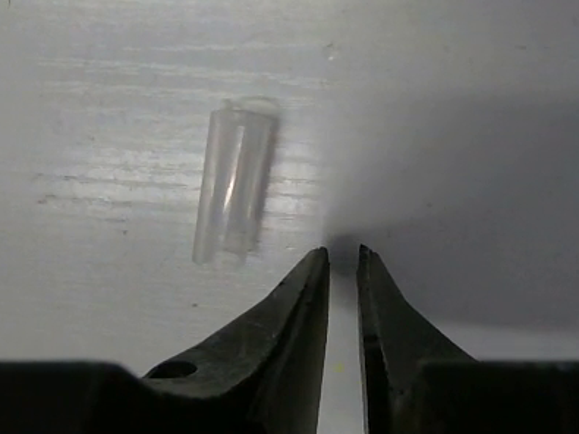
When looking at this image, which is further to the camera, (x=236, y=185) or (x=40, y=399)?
(x=236, y=185)

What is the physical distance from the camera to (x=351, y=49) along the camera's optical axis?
0.423ft

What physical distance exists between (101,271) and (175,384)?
0.348ft

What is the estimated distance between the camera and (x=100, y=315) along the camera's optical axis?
0.176 meters

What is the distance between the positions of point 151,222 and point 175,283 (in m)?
0.019

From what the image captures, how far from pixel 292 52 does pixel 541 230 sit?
7.4 centimetres

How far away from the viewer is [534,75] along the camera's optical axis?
0.400 feet

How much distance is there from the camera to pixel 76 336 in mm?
181

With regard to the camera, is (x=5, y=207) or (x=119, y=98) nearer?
(x=119, y=98)

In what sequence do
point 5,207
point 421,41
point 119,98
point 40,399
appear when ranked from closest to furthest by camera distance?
point 40,399 < point 421,41 < point 119,98 < point 5,207

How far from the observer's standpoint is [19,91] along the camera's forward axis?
15.2cm

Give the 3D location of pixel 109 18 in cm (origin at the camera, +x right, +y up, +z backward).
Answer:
(-4.2, 4.7, -13.9)

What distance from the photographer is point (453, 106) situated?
0.129 meters

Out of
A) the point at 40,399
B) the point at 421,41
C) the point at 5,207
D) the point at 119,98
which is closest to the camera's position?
the point at 40,399

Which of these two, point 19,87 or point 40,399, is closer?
point 40,399

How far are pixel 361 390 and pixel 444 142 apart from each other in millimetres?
77

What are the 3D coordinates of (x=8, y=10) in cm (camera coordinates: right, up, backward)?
(-6.7, 4.9, -14.4)

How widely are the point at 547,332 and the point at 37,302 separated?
0.145 meters

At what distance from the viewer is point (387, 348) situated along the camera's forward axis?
8.5 cm

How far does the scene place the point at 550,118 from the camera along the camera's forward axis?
4.92 inches

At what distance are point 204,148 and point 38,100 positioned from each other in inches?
1.72

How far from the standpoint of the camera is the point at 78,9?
140 millimetres

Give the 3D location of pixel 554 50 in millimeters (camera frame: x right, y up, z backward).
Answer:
(58, 37, -119)
